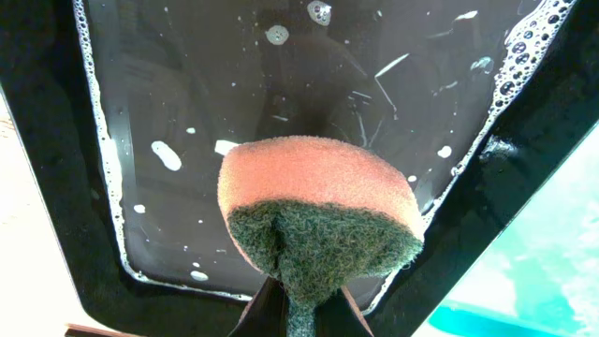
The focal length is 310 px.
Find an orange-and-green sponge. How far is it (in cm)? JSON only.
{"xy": [318, 202], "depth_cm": 6.5}
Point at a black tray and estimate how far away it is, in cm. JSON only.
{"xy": [47, 187], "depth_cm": 12.5}
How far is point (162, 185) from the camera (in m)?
0.16
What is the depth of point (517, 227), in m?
0.17
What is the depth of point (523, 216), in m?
0.16
